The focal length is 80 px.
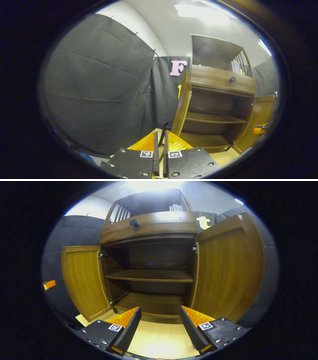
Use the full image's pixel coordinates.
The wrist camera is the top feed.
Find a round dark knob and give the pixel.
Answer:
[232,79]

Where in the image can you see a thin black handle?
(165, 126)

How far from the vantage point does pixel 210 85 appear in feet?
0.707

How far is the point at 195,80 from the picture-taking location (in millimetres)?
243

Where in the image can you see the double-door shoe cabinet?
[218, 82]

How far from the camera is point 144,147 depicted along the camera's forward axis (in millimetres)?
70
